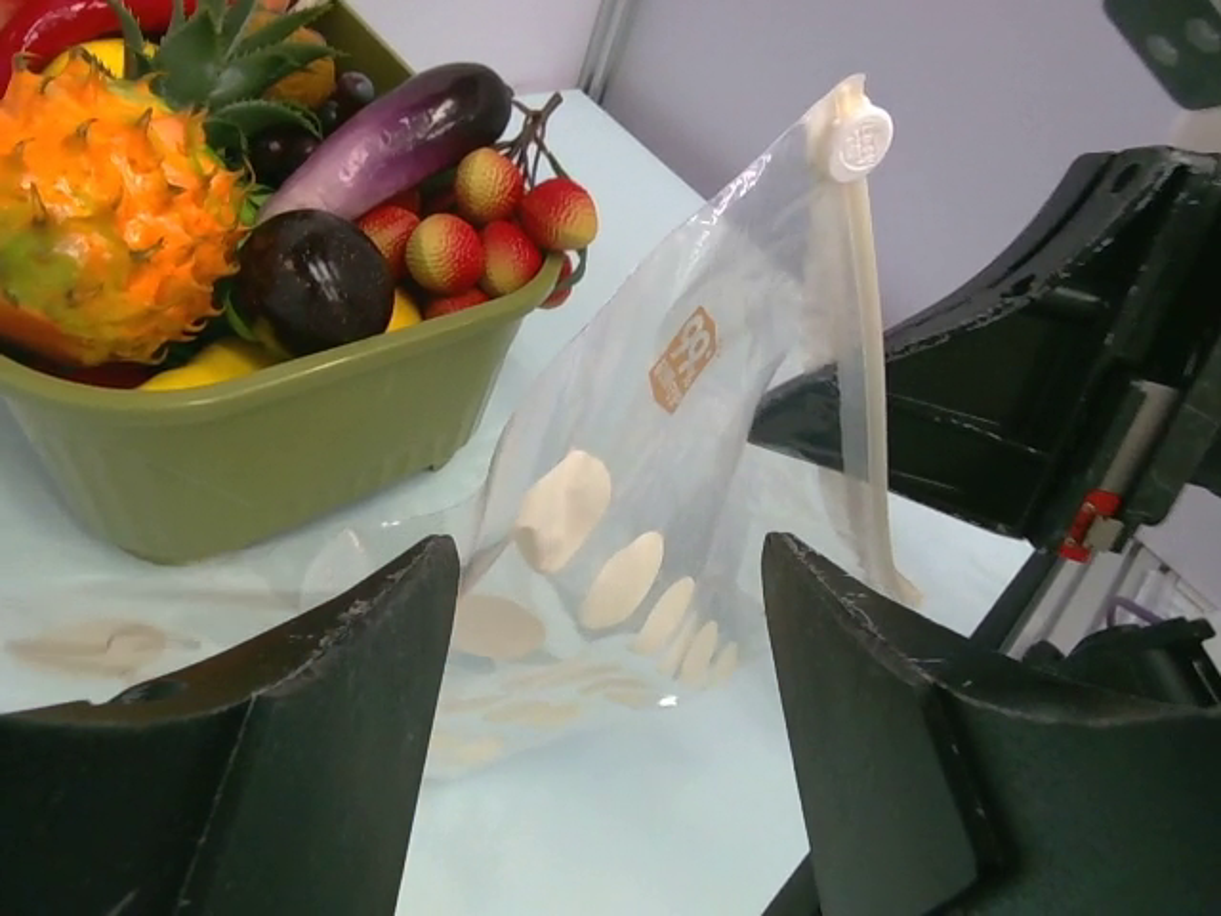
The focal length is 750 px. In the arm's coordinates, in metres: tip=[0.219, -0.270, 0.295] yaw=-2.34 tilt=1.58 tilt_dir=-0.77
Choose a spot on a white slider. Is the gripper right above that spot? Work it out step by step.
White slider: pixel (861, 138)
Going straight down, the gripper lands at: (428, 863)
Error right in the picture ≈ 0.032 m
Error up in the picture ≈ 0.063 m
Picture right, in the arm's axes = (cos(yaw), sin(yaw)) = (cos(-2.34), sin(-2.34)) = (-0.696, -0.718)
Picture up, in the arm's axes = (-sin(yaw), cos(yaw)) = (0.718, -0.696)
Move = error right × picture right + error up × picture up = 0.032 × (-0.696, -0.718) + 0.063 × (0.718, -0.696) = (0.023, -0.067) m
New position = tip + move = (0.219, -0.270) + (0.023, -0.067) = (0.242, -0.337) m
Length of the move = √(0.023² + (-0.067)²) = 0.071 m
Lined up (within 0.02 m)? 0.071 ≥ 0.02, so no
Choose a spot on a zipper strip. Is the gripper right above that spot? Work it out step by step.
Zipper strip: pixel (863, 363)
Going straight down, the gripper lands at: (428, 863)
Error right in the picture ≈ 0.063 m
Error up in the picture ≈ 0.060 m
Picture right, in the arm's axes = (cos(yaw), sin(yaw)) = (cos(-2.34), sin(-2.34)) = (-0.696, -0.718)
Picture up, in the arm's axes = (-sin(yaw), cos(yaw)) = (0.718, -0.696)
Move = error right × picture right + error up × picture up = 0.063 × (-0.696, -0.718) + 0.060 × (0.718, -0.696) = (-0.001, -0.087) m
New position = tip + move = (0.219, -0.270) + (-0.001, -0.087) = (0.218, -0.357) m
Length of the move = √((-0.001)² + (-0.087)²) = 0.087 m
Lined up (within 0.02 m)? 0.087 ≥ 0.02, so no
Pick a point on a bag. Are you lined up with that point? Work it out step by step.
Bag: pixel (647, 458)
Going straight down, the gripper lands at: (428, 863)
Error right in the picture ≈ 0.022 m
Error up in the picture ≈ 0.056 m
Picture right, in the arm's axes = (cos(yaw), sin(yaw)) = (cos(-2.34), sin(-2.34)) = (-0.696, -0.718)
Picture up, in the arm's axes = (-sin(yaw), cos(yaw)) = (0.718, -0.696)
Move = error right × picture right + error up × picture up = 0.022 × (-0.696, -0.718) + 0.056 × (0.718, -0.696) = (0.025, -0.055) m
New position = tip + move = (0.219, -0.270) + (0.025, -0.055) = (0.244, -0.325) m
Length of the move = √(0.025² + (-0.055)²) = 0.060 m
Lined up (within 0.02 m)? 0.060 ≥ 0.02, so no
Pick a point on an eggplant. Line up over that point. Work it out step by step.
Eggplant: pixel (392, 138)
Going straight down, the gripper lands at: (428, 863)
Error right in the picture ≈ -0.085 m
Error up in the picture ≈ 0.267 m
Picture right, in the arm's axes = (cos(yaw), sin(yaw)) = (cos(-2.34), sin(-2.34)) = (-0.696, -0.718)
Picture up, in the arm's axes = (-sin(yaw), cos(yaw)) = (0.718, -0.696)
Move = error right × picture right + error up × picture up = -0.085 × (-0.696, -0.718) + 0.267 × (0.718, -0.696) = (0.251, -0.125) m
New position = tip + move = (0.219, -0.270) + (0.251, -0.125) = (0.470, -0.395) m
Length of the move = √(0.251² + (-0.125)²) = 0.280 m
Lined up before moving (within 0.02 m)? 0.280 ≥ 0.02, so no
